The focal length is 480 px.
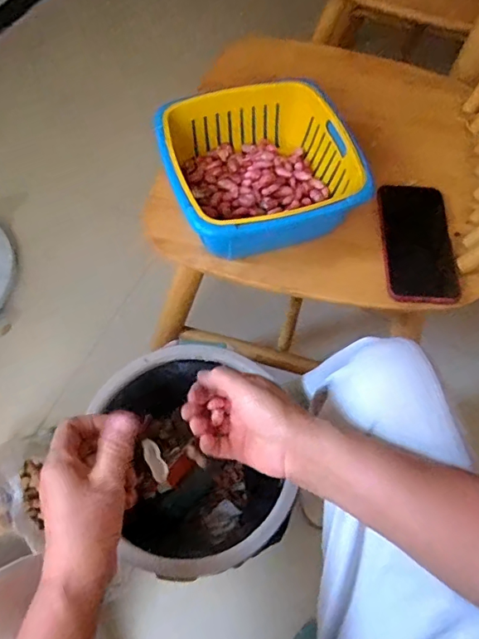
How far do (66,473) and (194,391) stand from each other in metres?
0.132

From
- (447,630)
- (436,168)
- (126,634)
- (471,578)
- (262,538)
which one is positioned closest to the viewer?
(471,578)

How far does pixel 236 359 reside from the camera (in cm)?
62.8

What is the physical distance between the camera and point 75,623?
11.60 inches

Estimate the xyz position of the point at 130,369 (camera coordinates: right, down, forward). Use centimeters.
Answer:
(-13.9, 6.4, 61.6)

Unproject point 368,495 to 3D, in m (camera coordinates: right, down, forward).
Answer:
(0.094, 0.128, 0.350)

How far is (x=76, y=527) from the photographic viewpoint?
324 mm

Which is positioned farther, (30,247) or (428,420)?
(30,247)

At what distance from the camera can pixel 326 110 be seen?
544 mm

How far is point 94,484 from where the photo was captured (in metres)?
0.345

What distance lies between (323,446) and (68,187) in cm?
102.6

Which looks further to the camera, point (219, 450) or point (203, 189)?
point (203, 189)

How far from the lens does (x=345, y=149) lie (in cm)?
52.6

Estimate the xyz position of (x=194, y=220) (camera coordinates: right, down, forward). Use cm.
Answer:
(-4.4, -9.6, 46.6)

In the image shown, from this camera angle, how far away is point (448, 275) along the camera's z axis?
20.73 inches

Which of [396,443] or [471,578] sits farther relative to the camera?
[396,443]

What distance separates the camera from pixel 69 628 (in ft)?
0.957

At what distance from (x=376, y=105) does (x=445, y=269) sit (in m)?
0.269

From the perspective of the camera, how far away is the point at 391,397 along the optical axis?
1.327 ft

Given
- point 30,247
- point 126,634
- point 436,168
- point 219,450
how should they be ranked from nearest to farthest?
point 219,450, point 436,168, point 126,634, point 30,247

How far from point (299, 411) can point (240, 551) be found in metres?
0.241

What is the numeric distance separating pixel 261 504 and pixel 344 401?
1.157ft

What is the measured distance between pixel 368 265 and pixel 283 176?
14.2cm
